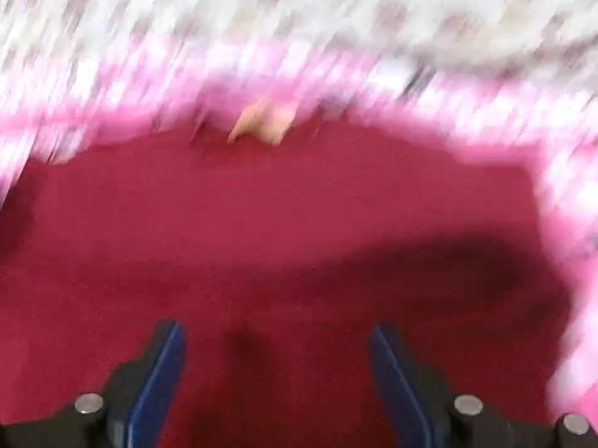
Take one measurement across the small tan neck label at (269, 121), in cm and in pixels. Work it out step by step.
Actual size ≈ 4.7 cm
Endpoints: (237, 119), (293, 123)
Size in pixels = √((293 - 237)² + (123 - 119)²) = 56 px
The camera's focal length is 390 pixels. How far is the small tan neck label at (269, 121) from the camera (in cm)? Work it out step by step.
Distance from the camera = focal length · actual size / size in pixels = 390 · 4.7 / 56 = 32.7 cm
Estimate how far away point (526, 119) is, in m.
0.269
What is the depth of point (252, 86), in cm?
32.8
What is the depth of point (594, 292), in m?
0.143
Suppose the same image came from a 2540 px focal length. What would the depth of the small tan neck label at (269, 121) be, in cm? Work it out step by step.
Distance from the camera = focal length · actual size / size in pixels = 2540 · 4.7 / 56 = 213.2 cm
